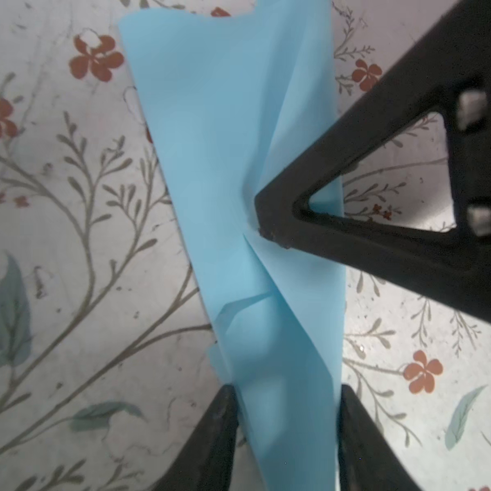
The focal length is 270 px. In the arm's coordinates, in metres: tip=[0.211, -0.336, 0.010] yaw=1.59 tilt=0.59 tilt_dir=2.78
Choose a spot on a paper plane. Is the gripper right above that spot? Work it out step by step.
Paper plane: at (221, 127)
Spot straight below the gripper: (277, 392)
Offset right in the image ≈ -0.021 m
Offset up in the image ≈ 0.091 m
Image right, in the arm's axes = (cos(yaw), sin(yaw)) = (cos(1.59), sin(1.59)) = (-0.019, 1.000)
Image up, in the arm's axes = (-sin(yaw), cos(yaw)) = (-1.000, -0.019)
Move = offset right × image right + offset up × image up = -0.021 × (-0.019, 1.000) + 0.091 × (-1.000, -0.019) = (-0.091, -0.023) m
New position = tip + move = (0.211, -0.336) + (-0.091, -0.023) = (0.120, -0.359) m
Length of the move = √((-0.091)² + (-0.023)²) = 0.094 m
Lined up (within 0.02 m)? 0.094 ≥ 0.02, so no
